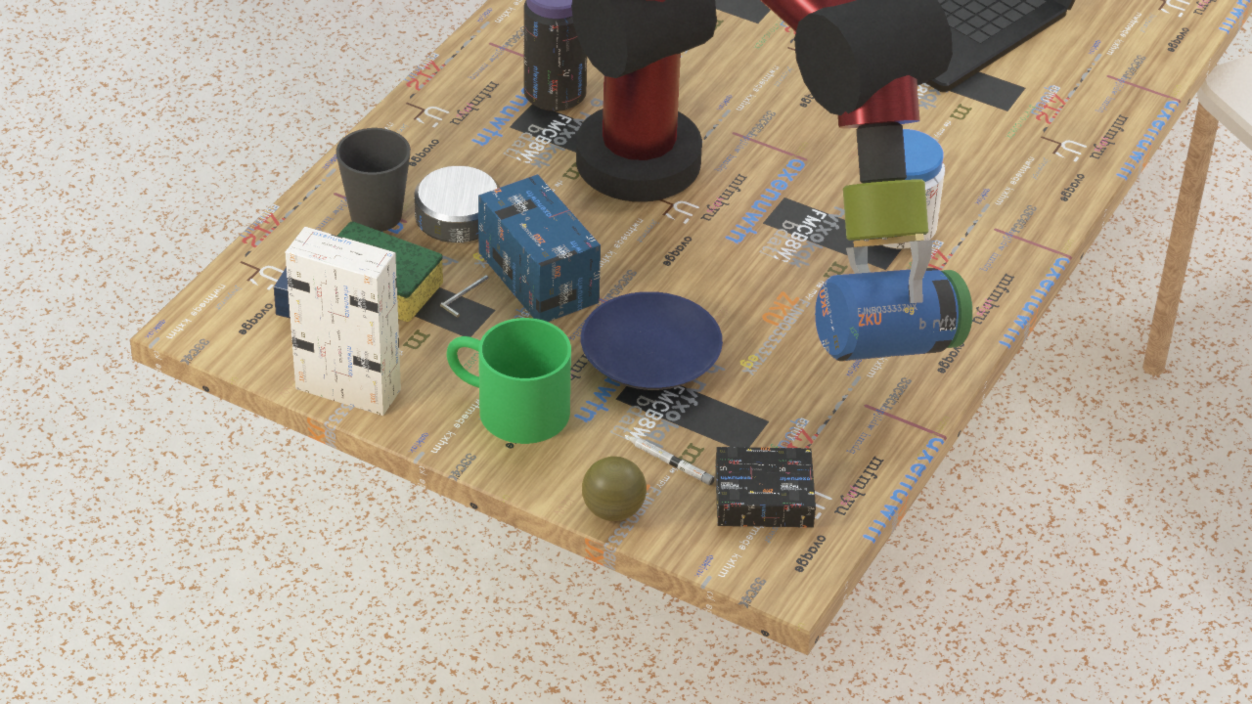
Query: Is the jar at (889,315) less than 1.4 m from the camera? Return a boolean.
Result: False
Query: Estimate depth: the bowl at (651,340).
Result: 2.58 m
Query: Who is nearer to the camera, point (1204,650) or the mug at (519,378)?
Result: The mug at (519,378)
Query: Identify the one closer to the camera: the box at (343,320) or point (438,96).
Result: The box at (343,320)
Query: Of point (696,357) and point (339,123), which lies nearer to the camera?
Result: Point (696,357)
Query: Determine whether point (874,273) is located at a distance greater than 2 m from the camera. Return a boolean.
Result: True
